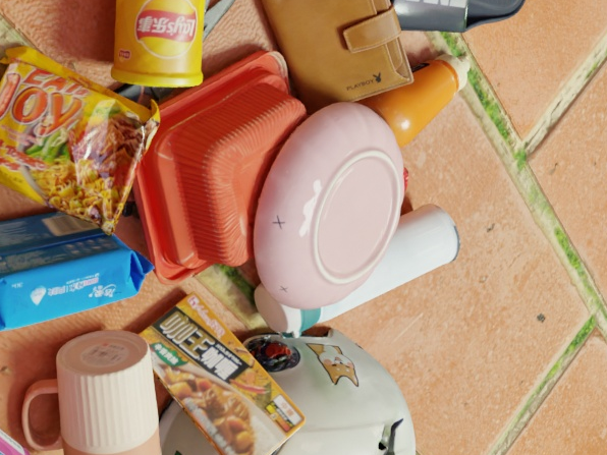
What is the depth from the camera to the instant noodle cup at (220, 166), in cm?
80.1
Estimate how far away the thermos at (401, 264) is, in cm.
93.7
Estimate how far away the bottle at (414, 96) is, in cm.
92.5
